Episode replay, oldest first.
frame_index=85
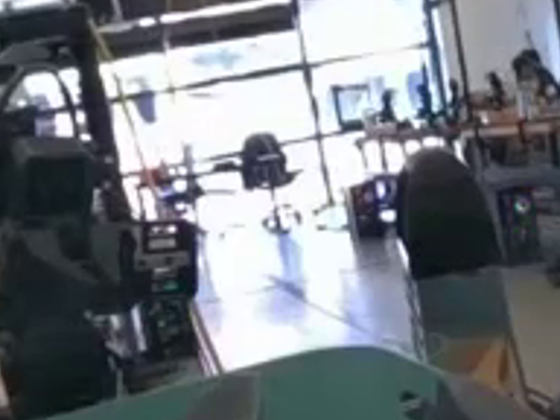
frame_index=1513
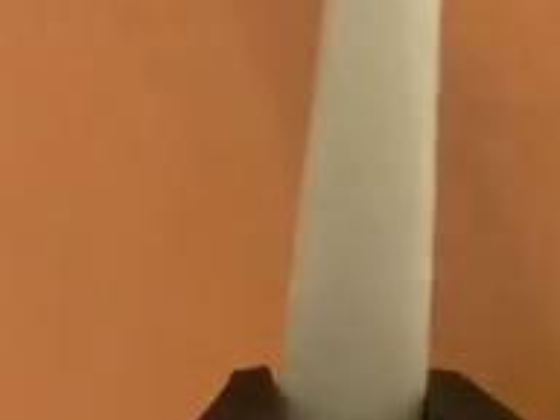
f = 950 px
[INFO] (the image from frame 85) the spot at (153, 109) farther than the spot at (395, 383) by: 15.7 ft
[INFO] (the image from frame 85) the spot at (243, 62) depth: 18.0 ft
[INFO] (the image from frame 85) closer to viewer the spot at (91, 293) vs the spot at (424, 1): the spot at (91, 293)
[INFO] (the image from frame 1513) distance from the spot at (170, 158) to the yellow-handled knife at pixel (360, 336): 0.2 ft
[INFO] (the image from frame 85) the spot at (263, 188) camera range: 17.5 ft
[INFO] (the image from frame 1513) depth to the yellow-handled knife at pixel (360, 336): 0.3 ft
